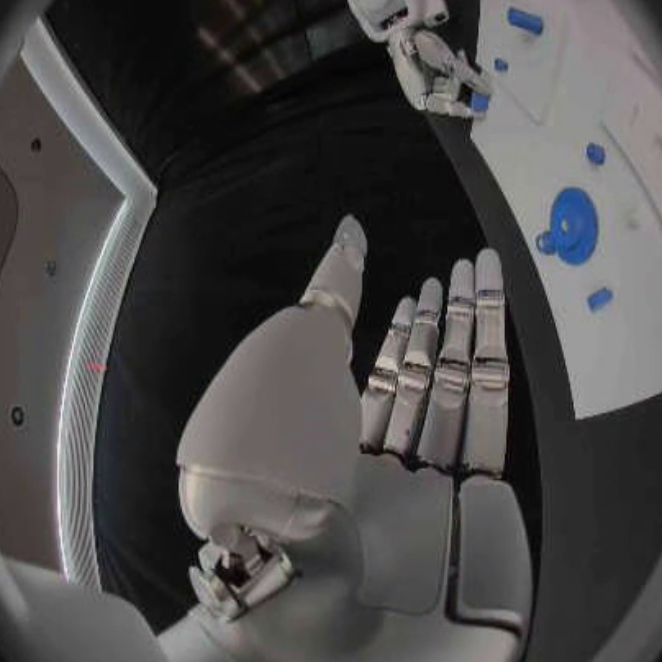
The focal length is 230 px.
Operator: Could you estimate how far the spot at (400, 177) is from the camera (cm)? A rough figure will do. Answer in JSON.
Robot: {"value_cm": 78}
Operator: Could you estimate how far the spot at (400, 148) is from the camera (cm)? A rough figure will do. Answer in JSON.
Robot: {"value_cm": 85}
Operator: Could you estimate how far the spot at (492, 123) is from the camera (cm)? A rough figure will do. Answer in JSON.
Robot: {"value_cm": 22}
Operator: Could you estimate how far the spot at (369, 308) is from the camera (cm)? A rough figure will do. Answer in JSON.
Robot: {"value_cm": 64}
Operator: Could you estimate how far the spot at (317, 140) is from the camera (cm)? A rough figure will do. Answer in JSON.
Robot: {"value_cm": 101}
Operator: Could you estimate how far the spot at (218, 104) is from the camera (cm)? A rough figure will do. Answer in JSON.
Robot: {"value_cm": 114}
